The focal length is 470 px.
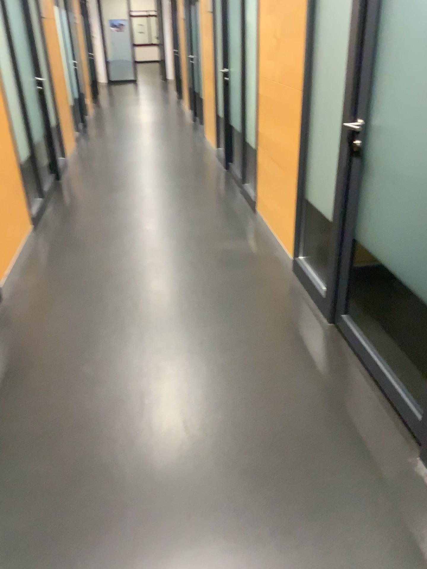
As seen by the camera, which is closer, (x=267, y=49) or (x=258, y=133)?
(x=267, y=49)

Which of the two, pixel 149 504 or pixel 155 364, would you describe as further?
pixel 155 364

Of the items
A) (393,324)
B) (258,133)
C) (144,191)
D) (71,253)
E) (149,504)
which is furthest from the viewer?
(144,191)

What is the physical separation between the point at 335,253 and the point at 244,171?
2.11 m

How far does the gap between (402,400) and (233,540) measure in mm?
864

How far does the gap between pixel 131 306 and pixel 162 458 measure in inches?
45.0

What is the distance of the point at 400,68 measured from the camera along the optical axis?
1.61m

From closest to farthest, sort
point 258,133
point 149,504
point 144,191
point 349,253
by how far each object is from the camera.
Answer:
point 149,504 → point 349,253 → point 258,133 → point 144,191

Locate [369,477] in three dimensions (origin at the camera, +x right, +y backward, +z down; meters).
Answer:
(0.54, -1.64, 0.69)

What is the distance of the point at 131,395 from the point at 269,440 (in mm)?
629

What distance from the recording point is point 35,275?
310cm

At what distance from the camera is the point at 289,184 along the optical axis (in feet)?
9.47

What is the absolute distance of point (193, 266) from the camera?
10.4 ft

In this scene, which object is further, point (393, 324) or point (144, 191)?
point (144, 191)

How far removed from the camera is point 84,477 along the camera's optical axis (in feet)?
5.48

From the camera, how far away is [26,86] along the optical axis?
4.58 meters

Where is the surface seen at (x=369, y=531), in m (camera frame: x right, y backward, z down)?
(0.48, -1.46, 0.78)

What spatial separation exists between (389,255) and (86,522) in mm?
1422

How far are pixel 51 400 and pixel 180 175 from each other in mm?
3359

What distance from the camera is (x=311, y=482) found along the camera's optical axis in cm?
162

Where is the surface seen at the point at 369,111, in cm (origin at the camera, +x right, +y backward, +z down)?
(62, -187, -66)

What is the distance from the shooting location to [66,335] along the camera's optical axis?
2.48m

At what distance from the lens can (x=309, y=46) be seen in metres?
2.41
